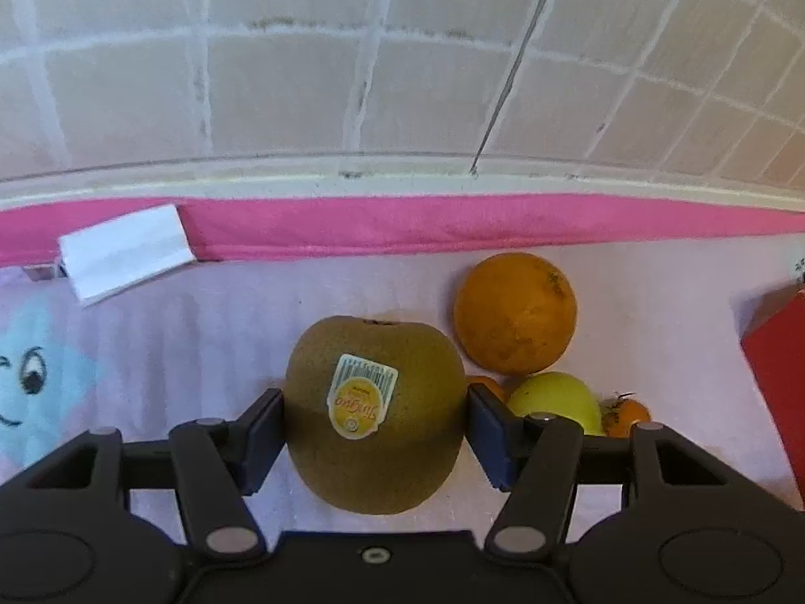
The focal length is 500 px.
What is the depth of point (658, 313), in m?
0.28
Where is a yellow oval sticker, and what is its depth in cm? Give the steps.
Location: (376, 414)
Opposite edges: (350, 378), (360, 438)
Size in the image = √((360 − 350)² + (438 − 378)²) = 61 px
Actual size ≈ 1.6 cm
Distance from the camera = focal length × actual size ÷ size in the image = 500 × 1.6 ÷ 61 = 13.1 cm
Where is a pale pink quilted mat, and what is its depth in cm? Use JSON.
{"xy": [215, 333], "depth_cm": 21.4}
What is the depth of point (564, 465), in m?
0.08
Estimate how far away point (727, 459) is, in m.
0.23
